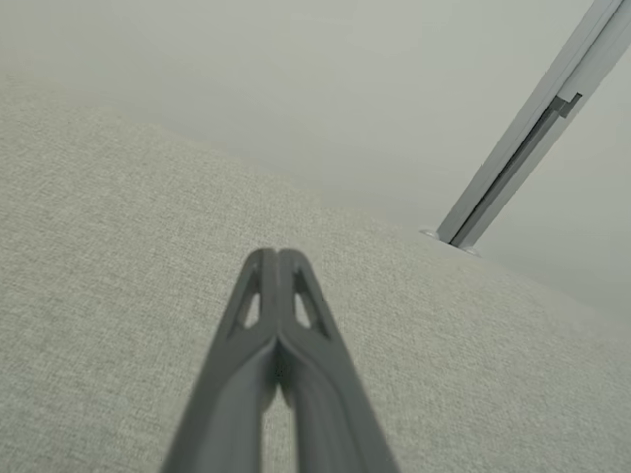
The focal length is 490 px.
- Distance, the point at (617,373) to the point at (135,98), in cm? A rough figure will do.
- 68 cm
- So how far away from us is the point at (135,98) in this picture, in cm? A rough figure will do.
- 72 cm
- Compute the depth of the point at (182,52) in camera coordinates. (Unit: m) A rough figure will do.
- 0.68 m
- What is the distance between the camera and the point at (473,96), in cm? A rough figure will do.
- 68 cm
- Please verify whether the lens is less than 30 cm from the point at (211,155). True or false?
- false
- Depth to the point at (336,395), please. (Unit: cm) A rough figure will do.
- 7 cm
